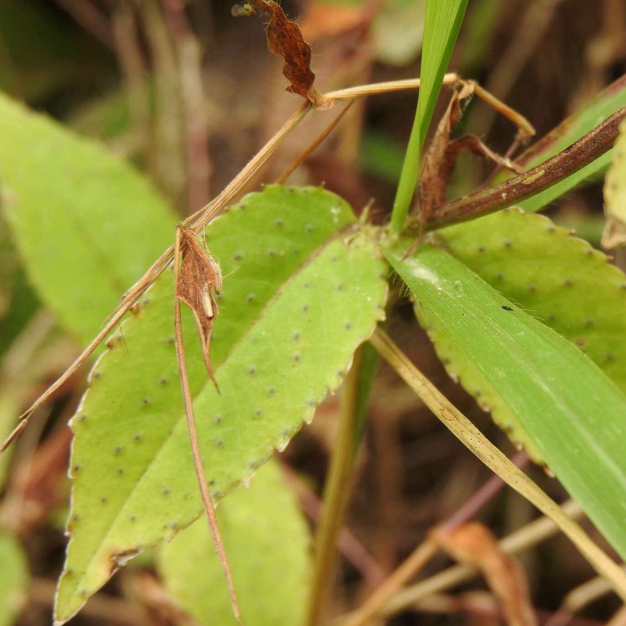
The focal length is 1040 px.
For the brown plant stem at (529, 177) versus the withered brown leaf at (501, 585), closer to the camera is the brown plant stem.
